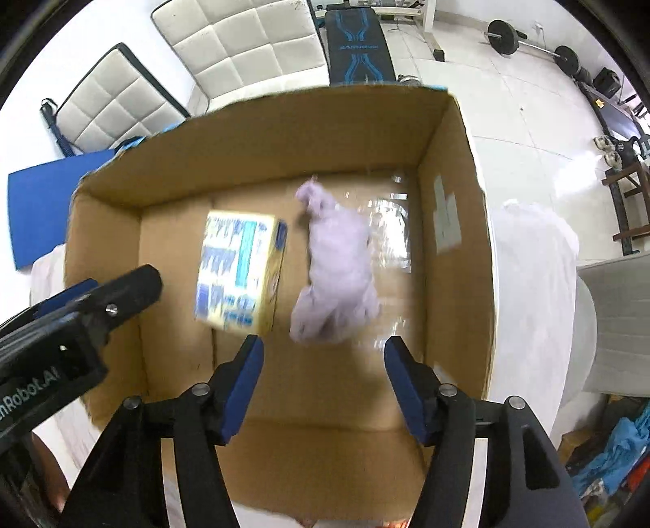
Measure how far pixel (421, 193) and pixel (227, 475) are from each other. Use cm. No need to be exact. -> approximately 27 cm
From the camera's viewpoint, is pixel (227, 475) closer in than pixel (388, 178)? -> yes
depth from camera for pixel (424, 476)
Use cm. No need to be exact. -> approximately 12 cm
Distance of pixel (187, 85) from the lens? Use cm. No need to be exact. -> approximately 54 cm
